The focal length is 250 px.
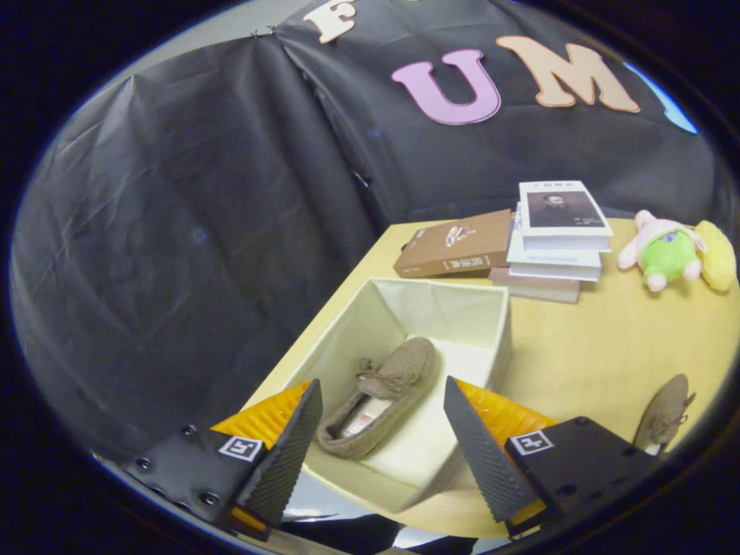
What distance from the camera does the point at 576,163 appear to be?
1.549 feet

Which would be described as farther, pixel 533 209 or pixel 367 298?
pixel 533 209

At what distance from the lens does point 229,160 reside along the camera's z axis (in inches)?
22.66

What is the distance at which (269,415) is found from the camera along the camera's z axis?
94mm

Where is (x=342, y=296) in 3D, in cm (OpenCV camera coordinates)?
(-7.4, 5.7, 67.1)

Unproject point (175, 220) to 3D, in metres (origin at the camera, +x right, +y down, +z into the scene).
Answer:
(-0.499, -0.171, 0.488)

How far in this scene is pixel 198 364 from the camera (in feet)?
1.75

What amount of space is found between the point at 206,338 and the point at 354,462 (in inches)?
20.92

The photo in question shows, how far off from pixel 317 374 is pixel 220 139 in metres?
0.76

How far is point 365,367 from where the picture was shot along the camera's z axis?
1.111ft

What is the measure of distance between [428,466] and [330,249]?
786mm

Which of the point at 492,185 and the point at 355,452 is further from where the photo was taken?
the point at 492,185

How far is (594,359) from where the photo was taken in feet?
0.76

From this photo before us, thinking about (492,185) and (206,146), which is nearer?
(206,146)

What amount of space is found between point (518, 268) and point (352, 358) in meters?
0.32

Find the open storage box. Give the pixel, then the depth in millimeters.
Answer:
(484, 327), 279 millimeters

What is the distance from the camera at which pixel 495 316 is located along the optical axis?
252 mm

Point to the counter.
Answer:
[604, 346]

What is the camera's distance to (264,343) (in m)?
0.70
